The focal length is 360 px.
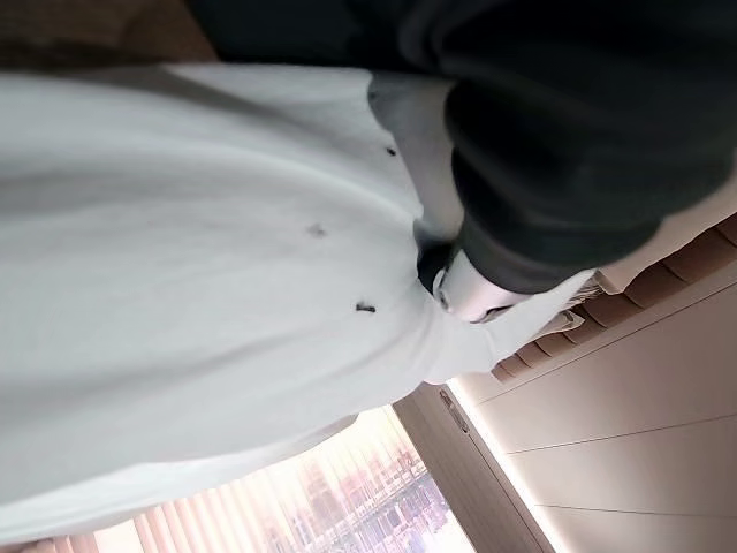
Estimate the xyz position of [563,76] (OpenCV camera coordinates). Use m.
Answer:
(0.059, -0.070, 0.115)

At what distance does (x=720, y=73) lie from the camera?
9.9cm

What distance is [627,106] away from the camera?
112mm

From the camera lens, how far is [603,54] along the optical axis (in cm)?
10.6

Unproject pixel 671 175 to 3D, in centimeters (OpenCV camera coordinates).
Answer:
(10.7, -4.4, 13.1)

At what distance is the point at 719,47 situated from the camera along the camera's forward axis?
0.094 m

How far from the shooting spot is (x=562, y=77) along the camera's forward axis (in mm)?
115

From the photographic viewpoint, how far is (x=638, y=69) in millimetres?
104

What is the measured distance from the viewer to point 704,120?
111 mm

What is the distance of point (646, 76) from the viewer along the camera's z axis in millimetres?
104

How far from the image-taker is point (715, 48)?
94mm
